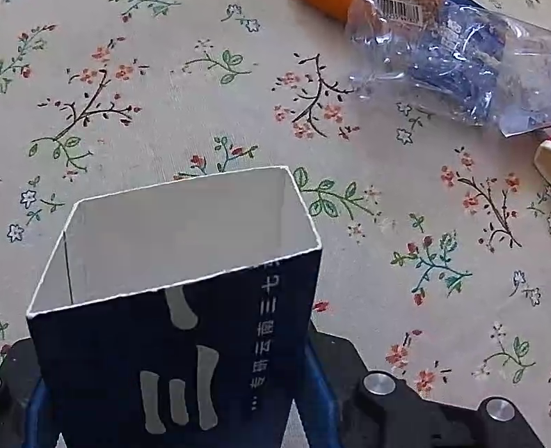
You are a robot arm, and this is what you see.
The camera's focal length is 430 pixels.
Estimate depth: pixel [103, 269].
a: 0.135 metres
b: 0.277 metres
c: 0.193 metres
a
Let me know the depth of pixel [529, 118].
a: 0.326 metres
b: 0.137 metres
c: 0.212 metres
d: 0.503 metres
c
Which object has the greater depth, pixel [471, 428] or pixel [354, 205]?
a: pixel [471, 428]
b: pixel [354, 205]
b
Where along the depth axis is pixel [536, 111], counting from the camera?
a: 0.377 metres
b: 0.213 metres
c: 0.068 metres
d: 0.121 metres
b
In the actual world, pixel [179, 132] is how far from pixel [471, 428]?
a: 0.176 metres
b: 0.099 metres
a
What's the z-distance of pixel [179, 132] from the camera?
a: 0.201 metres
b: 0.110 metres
a
